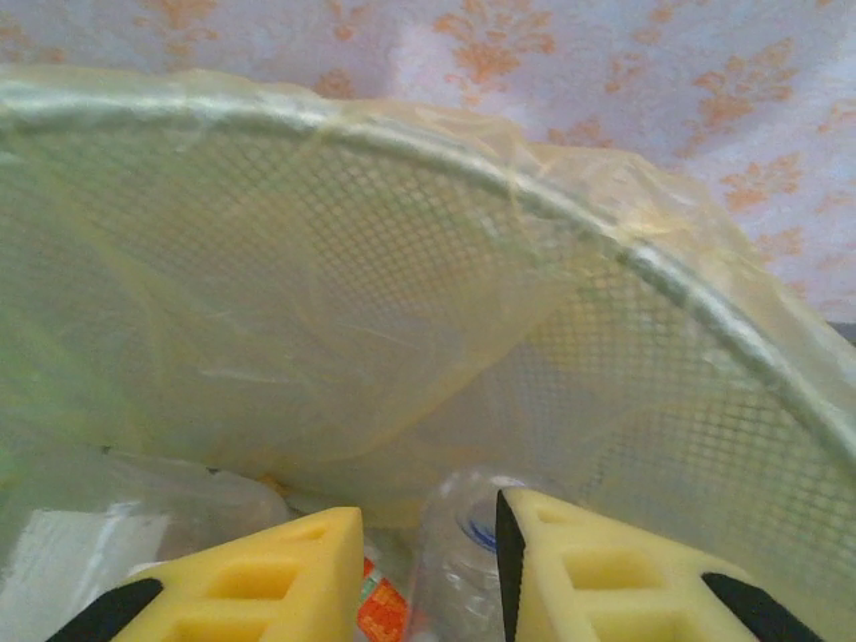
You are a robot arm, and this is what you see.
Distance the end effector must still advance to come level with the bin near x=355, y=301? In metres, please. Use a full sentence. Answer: Along the tool axis, the bin near x=355, y=301 sits beyond the tool tip by 0.067 metres.
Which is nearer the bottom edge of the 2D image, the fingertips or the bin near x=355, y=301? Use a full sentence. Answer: The fingertips are nearer the bottom of the 2D image than the bin near x=355, y=301.
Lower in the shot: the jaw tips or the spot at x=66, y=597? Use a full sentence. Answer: In the shot, the spot at x=66, y=597 appears lower than the jaw tips.
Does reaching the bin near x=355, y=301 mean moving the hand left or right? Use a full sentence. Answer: To reach the bin near x=355, y=301, the hand has to go left.
